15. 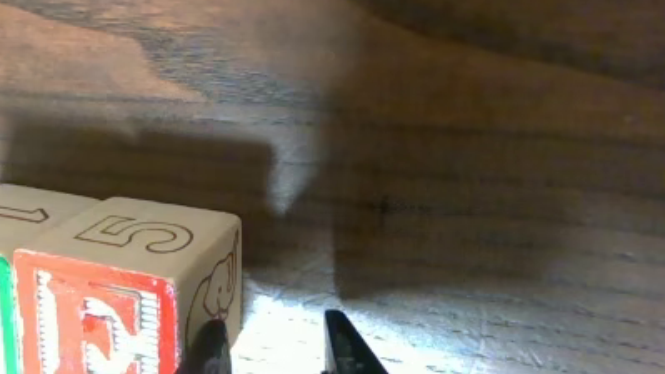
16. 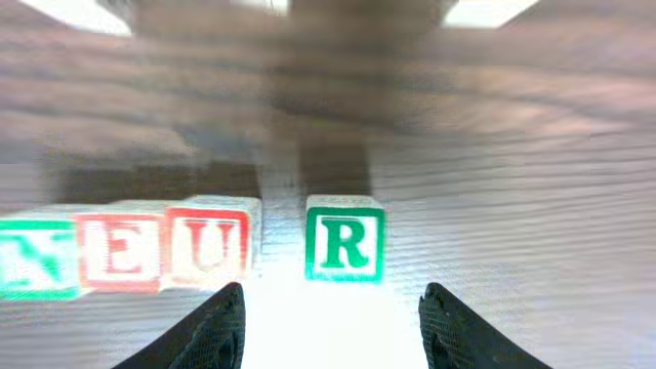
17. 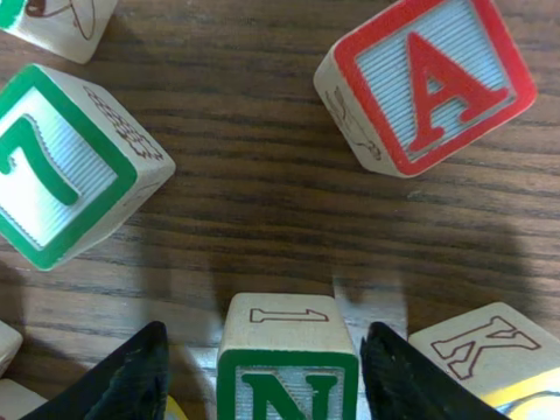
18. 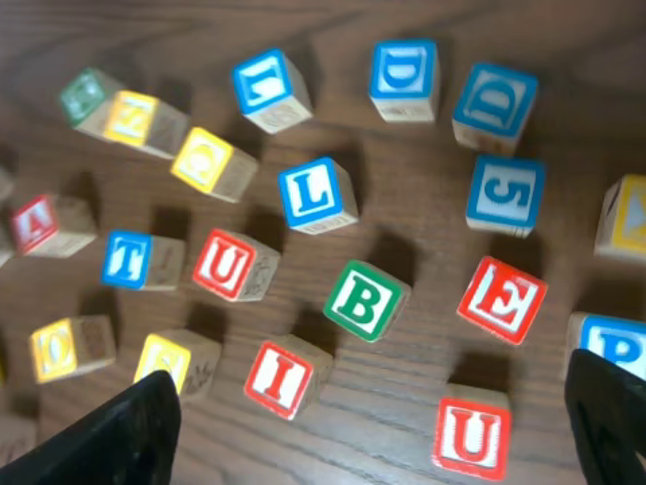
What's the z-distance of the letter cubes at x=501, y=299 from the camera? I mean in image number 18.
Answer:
7.2 inches
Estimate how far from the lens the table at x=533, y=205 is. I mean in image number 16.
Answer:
5.6 inches
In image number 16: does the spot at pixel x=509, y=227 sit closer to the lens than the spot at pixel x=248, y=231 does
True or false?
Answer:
false
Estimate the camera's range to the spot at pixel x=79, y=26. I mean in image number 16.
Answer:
4.9 inches
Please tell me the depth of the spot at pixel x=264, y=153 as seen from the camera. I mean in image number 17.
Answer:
4.0 inches
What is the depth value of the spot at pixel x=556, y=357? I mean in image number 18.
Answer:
7.9 inches
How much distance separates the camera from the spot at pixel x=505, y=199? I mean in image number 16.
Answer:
5.6 inches
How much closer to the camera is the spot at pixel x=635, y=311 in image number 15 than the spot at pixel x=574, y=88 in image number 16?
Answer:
1.5 inches
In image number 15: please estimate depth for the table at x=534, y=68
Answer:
3.6 inches
